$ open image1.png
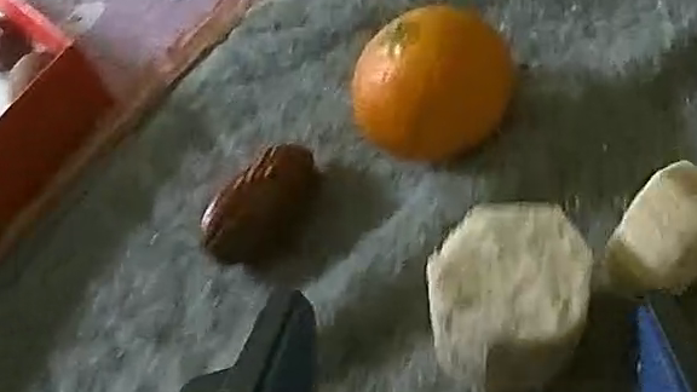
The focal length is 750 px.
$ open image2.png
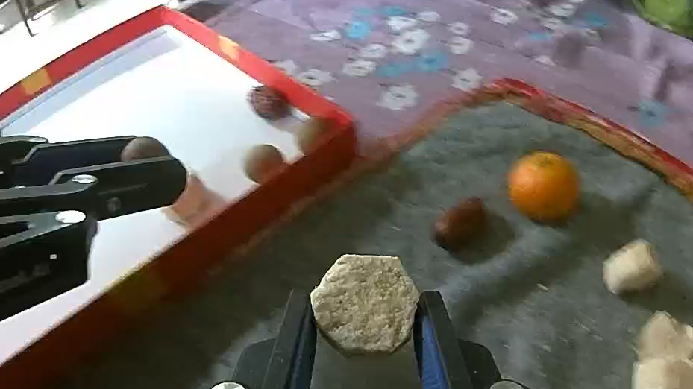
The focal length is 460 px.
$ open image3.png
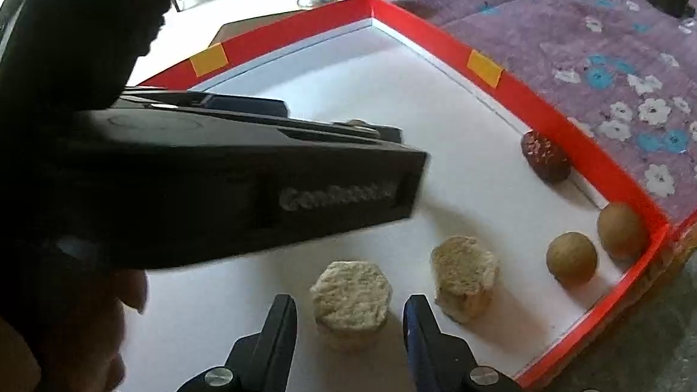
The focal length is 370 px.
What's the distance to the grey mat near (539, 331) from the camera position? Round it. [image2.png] 17 cm
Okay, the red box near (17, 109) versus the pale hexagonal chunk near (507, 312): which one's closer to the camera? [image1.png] the pale hexagonal chunk
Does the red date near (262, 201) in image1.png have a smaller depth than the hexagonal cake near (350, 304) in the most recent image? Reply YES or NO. NO
